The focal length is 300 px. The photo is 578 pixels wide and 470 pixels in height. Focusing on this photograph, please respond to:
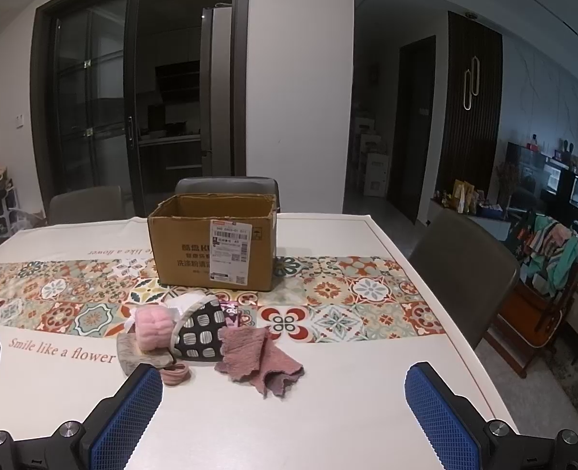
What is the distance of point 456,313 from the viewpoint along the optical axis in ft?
1.749

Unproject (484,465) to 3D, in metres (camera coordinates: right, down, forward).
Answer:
(0.051, 0.056, 0.045)

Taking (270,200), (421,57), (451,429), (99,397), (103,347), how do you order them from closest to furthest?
(451,429) < (99,397) < (103,347) < (270,200) < (421,57)

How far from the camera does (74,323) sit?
432 millimetres

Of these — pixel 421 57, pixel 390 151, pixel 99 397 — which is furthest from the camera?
pixel 390 151

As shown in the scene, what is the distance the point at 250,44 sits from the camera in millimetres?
1391

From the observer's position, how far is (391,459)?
9.85 inches

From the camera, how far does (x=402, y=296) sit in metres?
0.552

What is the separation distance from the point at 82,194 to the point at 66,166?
3.817 ft

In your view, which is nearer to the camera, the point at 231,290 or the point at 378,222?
the point at 231,290

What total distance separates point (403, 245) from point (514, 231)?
1340 millimetres

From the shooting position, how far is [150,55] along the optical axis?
3.015 metres

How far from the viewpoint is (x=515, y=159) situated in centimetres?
230.4

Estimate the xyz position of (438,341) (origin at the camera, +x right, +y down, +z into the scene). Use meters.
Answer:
(0.255, 0.171, 0.434)

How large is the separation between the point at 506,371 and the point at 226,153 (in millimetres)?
2062

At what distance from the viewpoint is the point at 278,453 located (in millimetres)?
262

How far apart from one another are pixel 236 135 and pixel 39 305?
1.365 meters

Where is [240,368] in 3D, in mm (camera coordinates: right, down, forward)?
(-63, 170, 352)

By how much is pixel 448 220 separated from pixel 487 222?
6.774 ft

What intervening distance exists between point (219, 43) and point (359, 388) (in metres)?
1.886

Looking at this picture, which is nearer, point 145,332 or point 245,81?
point 145,332

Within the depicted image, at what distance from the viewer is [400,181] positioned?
3409 mm

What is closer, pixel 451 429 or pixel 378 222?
pixel 451 429
